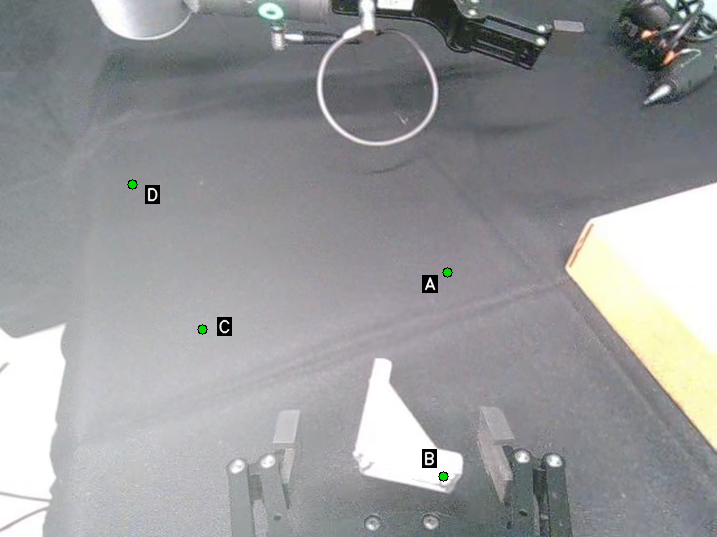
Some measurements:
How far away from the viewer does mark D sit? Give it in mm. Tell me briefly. Mark D sits 308 mm from the camera.
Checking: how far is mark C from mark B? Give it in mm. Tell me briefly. Mark C and mark B are 143 mm apart.
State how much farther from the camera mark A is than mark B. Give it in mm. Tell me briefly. Subtracting the depth of mark B from that of mark A gives 98 mm.
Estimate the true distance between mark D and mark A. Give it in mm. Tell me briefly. The distance separating mark D and mark A is roughly 225 mm.
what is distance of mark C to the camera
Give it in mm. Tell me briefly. The range from the camera to mark C is 236 mm.
